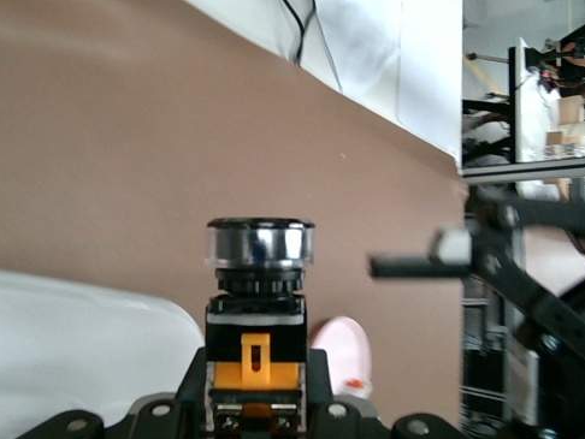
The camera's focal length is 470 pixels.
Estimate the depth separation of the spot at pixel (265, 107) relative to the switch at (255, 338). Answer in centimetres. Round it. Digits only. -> 57
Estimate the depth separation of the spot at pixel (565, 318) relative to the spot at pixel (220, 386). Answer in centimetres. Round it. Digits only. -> 3
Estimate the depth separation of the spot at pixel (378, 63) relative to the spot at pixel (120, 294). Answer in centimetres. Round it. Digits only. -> 62
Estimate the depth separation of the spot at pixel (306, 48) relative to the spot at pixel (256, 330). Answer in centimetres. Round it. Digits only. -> 65
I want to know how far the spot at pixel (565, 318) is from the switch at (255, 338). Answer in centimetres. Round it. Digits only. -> 11
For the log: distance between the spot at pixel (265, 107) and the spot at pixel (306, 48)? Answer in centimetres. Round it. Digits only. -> 16
